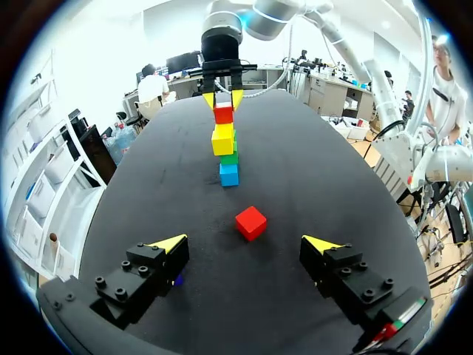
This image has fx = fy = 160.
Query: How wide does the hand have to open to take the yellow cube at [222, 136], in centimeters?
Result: 3.2 centimeters.
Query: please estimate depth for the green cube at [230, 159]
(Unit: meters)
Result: 0.263 meters.
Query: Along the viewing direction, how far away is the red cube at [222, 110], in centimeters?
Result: 24.1 centimeters.
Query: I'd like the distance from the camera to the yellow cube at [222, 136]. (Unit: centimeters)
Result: 22.9 centimeters.
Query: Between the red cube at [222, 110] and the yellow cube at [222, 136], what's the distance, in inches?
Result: 2.0 inches.
